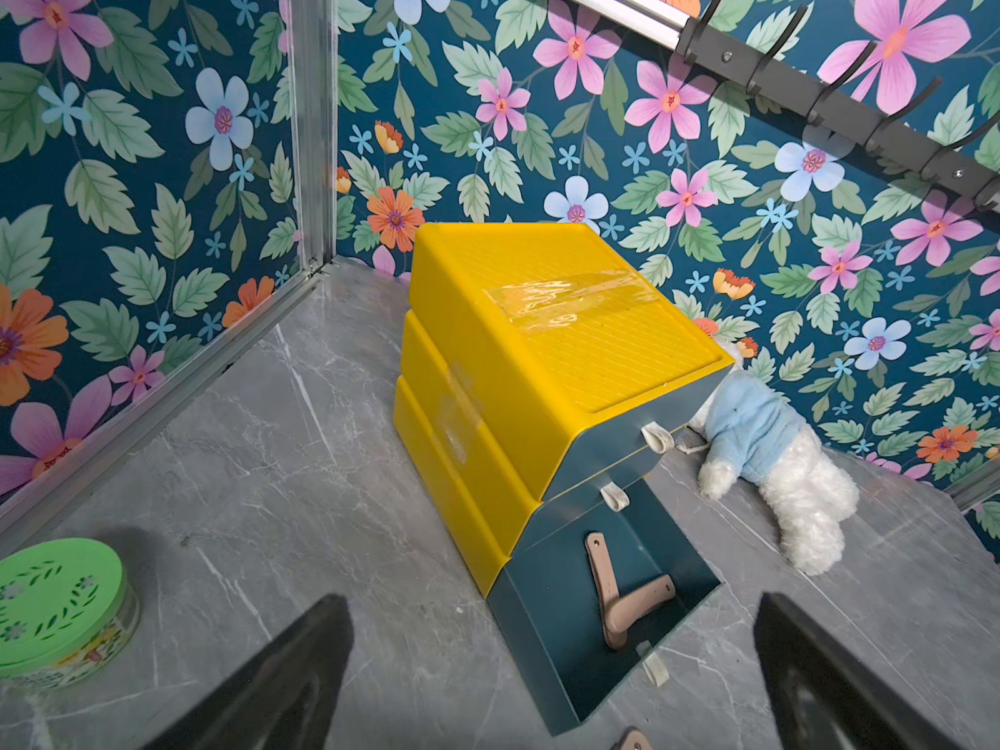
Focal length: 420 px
### sideways move needed to align with the bottom drawer at <541, 597> (m)? Return JSON. Count left as positive.
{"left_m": 0.018}

### Moving forward 0.08 m along where it's aimed, does the hand stay short of the bottom drawer at <541, 597>? Return JSON.
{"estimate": true}

